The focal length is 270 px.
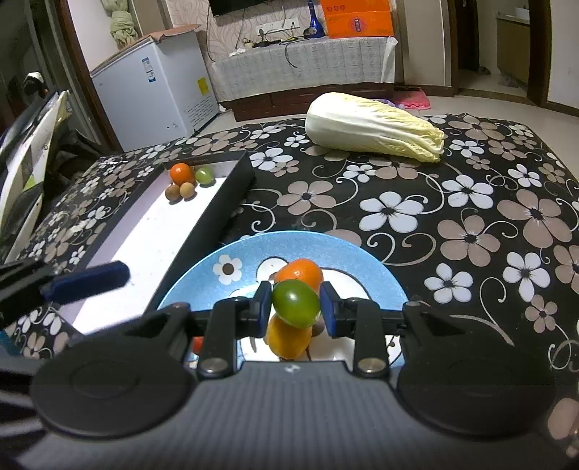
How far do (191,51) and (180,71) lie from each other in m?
0.253

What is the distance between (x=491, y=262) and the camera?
206mm

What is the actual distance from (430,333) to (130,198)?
1.379 ft

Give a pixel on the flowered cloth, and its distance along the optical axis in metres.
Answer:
[470, 216], 0.253 metres

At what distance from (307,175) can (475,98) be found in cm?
220.1

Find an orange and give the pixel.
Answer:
(302, 272)

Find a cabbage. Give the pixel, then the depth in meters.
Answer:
[372, 126], 0.336 meters

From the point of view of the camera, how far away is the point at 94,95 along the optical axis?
5.389ft

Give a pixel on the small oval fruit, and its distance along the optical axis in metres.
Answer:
[296, 303], 0.130 metres

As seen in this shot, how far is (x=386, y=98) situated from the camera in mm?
1544

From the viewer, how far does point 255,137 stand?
1.654 ft

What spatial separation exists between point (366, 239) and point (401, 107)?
152.7 centimetres

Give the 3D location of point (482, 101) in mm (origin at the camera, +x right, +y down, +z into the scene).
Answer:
(1522, -978, 1616)

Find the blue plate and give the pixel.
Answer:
[368,259]

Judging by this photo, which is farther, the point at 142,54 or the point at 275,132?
the point at 142,54

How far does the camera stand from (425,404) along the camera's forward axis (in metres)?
0.040

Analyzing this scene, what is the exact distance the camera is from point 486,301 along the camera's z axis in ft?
0.593

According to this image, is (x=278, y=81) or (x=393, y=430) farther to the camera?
(x=278, y=81)

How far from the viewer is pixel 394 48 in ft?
4.165

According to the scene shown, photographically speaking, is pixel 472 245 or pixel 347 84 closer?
pixel 472 245

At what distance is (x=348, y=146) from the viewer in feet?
1.237

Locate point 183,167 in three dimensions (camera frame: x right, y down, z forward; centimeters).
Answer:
(-17.2, -8.5, 38.6)
